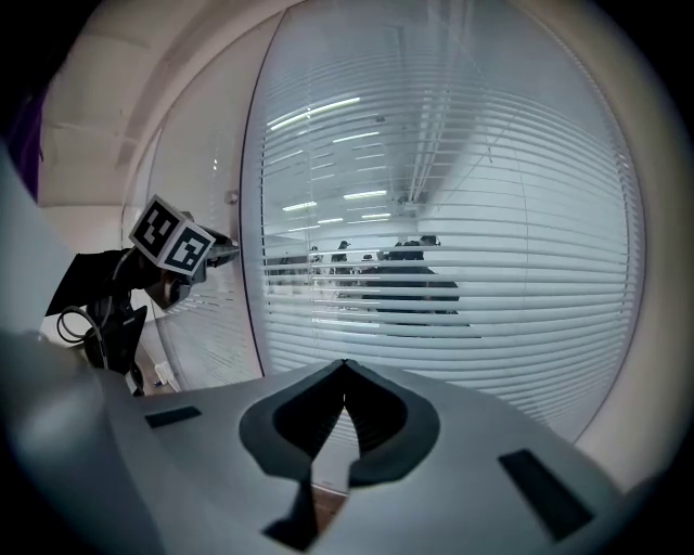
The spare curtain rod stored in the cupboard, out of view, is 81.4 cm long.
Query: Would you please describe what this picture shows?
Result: A fisheye view over a gripper shows a glass panel with white horizontal blinds, a room with ceiling lights, and a device at the left carrying a cube with printed markers.
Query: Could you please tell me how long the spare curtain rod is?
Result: The spare curtain rod is 81.4 cm long.
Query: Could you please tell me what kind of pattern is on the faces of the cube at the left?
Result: Black-and-white square marker patterns
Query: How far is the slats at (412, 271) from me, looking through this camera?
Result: 23.7 centimetres
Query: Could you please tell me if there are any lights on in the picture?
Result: Yes, there are.
